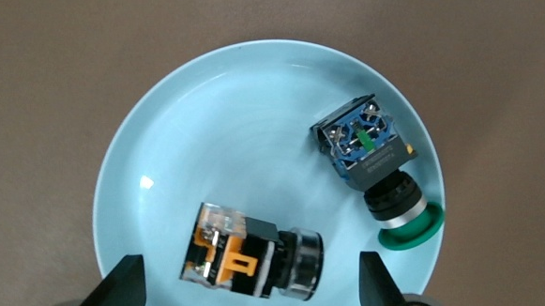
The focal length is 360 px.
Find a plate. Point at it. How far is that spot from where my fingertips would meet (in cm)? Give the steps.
Where the fingertips would meet: at (254, 260), depth: about 16.4 cm
Plate: at (216, 133), depth: about 20.1 cm
Ahead = object depth - fingertip depth = 20.1 - 16.4 = 3.7 cm
Right of the fingertips: about -2.3 cm
Down from the fingertips: about -5.6 cm
Distance = sqrt(ahead^2 + right^2 + down^2) = sqrt(3.7^2 + (-2.3)^2 + (-5.6)^2) = 7.1 cm
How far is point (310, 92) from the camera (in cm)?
20.5
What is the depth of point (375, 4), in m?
0.211
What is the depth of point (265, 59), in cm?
19.5
